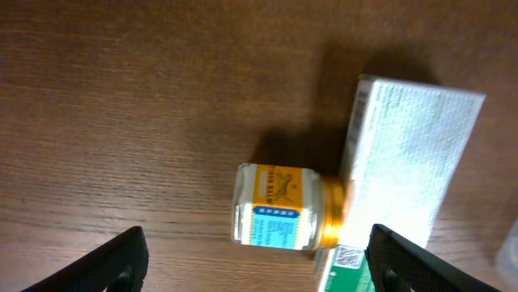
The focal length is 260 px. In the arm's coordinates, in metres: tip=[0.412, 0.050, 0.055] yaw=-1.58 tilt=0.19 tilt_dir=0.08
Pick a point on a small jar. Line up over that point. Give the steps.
Small jar: pixel (288, 199)
Spot straight below the gripper: (259, 200)
Offset right in the picture ~ 0.014 m
Offset up in the picture ~ -0.001 m
Picture right, in the arm's axes = (cos(yaw), sin(yaw)) = (cos(-1.58), sin(-1.58)) = (-0.009, -1.000)
Picture up, in the arm's axes = (-sin(yaw), cos(yaw)) = (1.000, -0.009)
Move = offset right * picture right + offset up * picture up = 0.014 * (-0.009, -1.000) + (-0.001) * (1.000, -0.009) = (-0.001, -0.014) m
Target = tip + move = (0.412, 0.050) + (-0.001, -0.014) = (0.411, 0.036) m
Distance to move = sqrt((-0.001)**2 + (-0.014)**2) = 0.014 m
Lined up before moving (within 0.02 m)? 0.014 < 0.02, so yes
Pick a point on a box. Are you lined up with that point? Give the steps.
Box: pixel (413, 122)
Spot straight below the gripper: (259, 200)
Offset right in the picture ~ 0.073 m
Offset up in the picture ~ 0.036 m
Picture right, in the arm's axes = (cos(yaw), sin(yaw)) = (cos(-1.58), sin(-1.58)) = (-0.009, -1.000)
Picture up, in the arm's axes = (-sin(yaw), cos(yaw)) = (1.000, -0.009)
Move = offset right * picture right + offset up * picture up = 0.073 * (-0.009, -1.000) + 0.036 * (1.000, -0.009) = (0.035, -0.073) m
Target = tip + move = (0.412, 0.050) + (0.035, -0.073) = (0.447, -0.023) m
Distance to move = sqrt(0.035**2 + (-0.073)**2) = 0.081 m
Lined up (within 0.02 m)? 0.081 >= 0.02, so no
